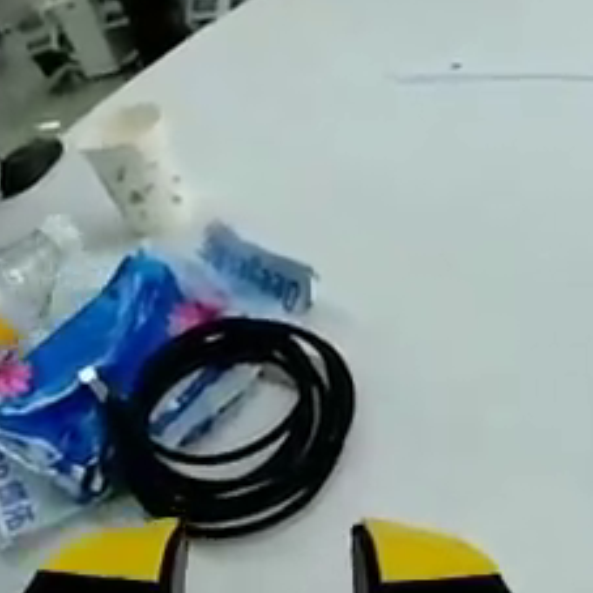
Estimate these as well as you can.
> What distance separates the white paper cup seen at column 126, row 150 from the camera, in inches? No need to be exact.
14 inches
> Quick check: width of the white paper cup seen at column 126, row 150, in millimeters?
55 millimeters
